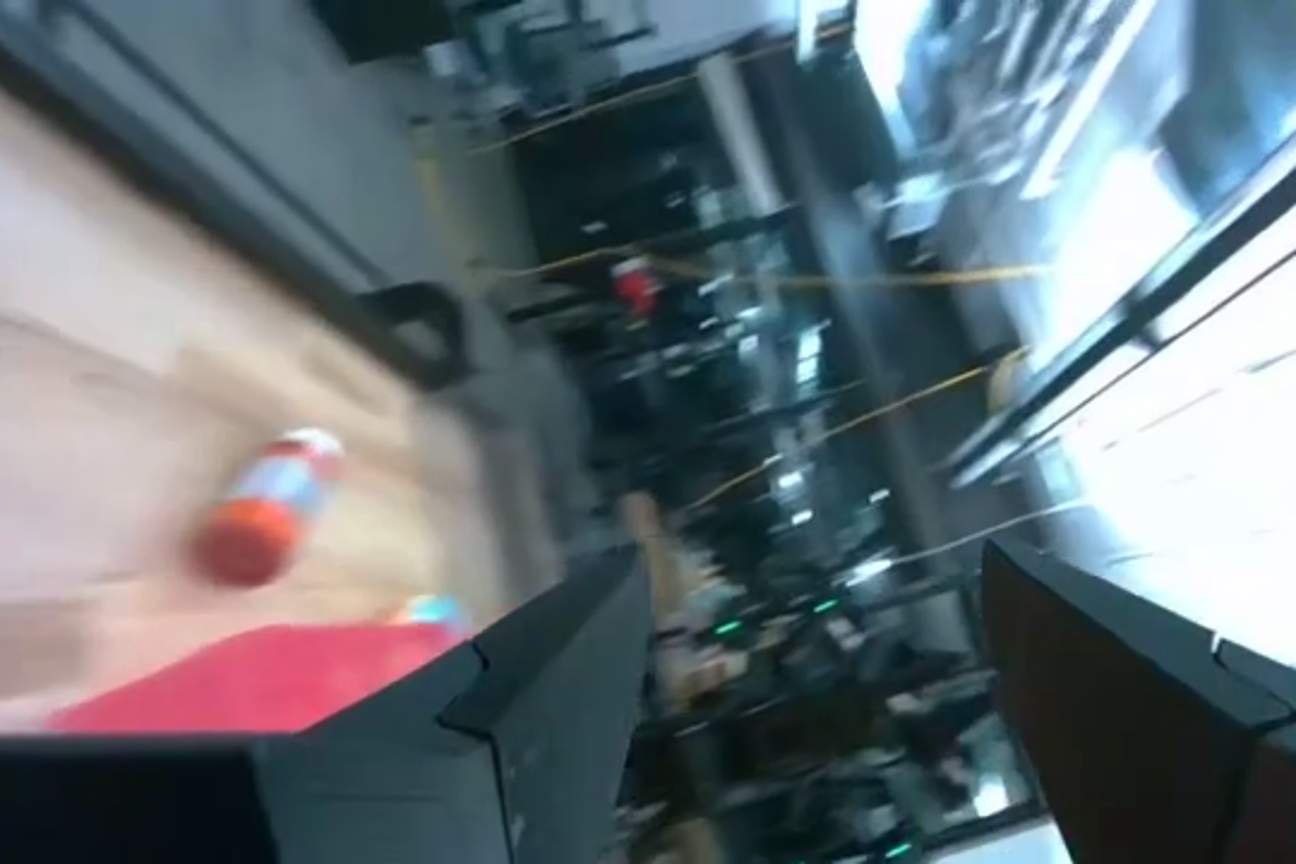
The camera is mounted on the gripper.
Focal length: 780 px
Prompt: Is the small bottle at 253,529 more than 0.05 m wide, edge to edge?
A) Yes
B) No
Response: B) No

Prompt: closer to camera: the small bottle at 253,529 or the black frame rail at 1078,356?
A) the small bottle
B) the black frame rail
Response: A) the small bottle

